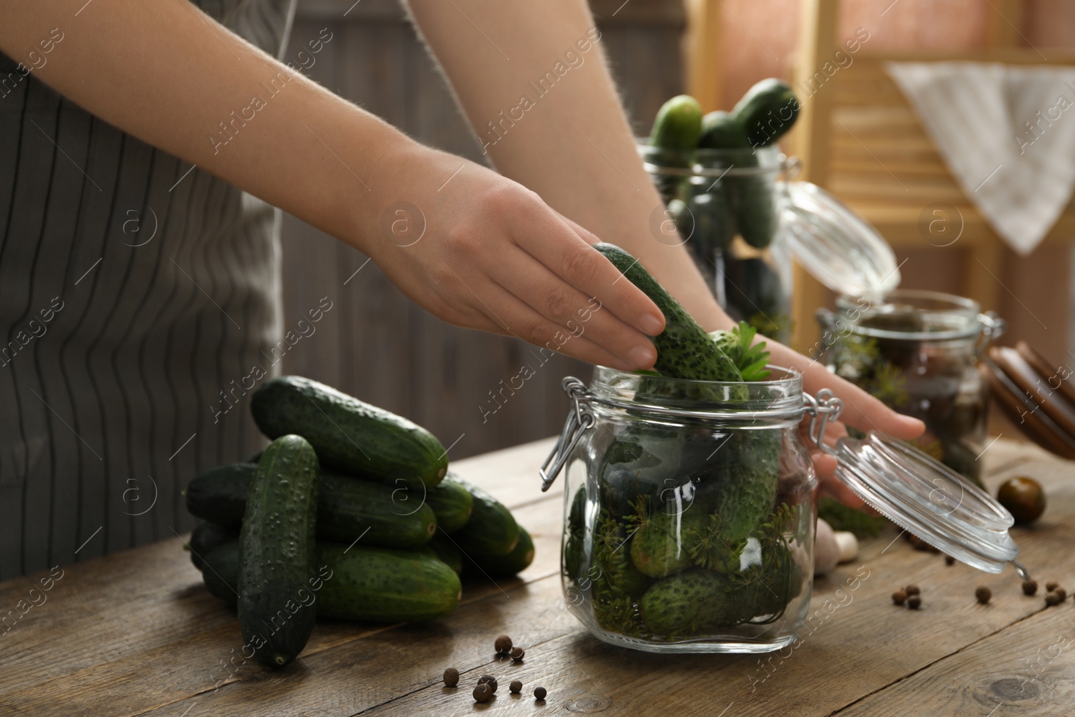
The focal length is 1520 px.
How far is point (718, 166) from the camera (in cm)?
84.1
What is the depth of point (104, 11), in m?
0.586
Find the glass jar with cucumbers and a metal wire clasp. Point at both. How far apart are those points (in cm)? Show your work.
Glass jar with cucumbers: at (725, 492), depth ≈ 57.5 cm
Metal wire clasp: at (569, 431), depth ≈ 63.3 cm
Difference across the image ≈ 6.1 cm
Depth difference = 63.3 - 57.5 = 5.8 cm
Distance = √(difference across the image² + depth difference²) = √(6.1² + 5.8²) = 8.4 cm
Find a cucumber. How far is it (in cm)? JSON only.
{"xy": [359, 582], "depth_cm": 62.7}
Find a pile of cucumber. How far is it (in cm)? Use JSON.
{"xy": [343, 521], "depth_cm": 64.7}
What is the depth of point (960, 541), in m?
0.592
